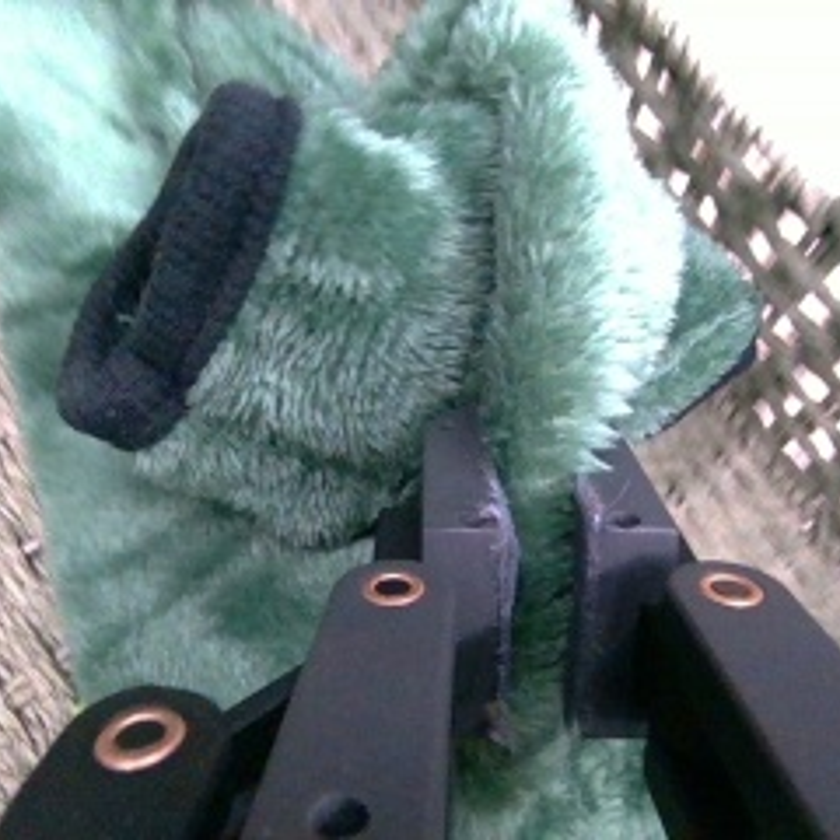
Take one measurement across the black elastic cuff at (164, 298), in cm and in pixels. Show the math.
Physical size ≈ 6.4 cm
Endpoints: (91, 437), (274, 95)
Size in the image = √((274 − 91)² + (437 − 95)²) = 388 px
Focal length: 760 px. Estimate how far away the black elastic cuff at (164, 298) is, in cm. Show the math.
Depth = focal length × physical size / size in the image = 760 × 6.4 / 388 = 12.5 cm
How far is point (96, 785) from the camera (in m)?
0.05
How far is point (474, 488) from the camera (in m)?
0.09
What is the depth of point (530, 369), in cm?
9.7
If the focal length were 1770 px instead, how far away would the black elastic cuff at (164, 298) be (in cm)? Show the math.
Depth = focal length × physical size / size in the image = 1770 × 6.4 / 388 = 29.2 cm
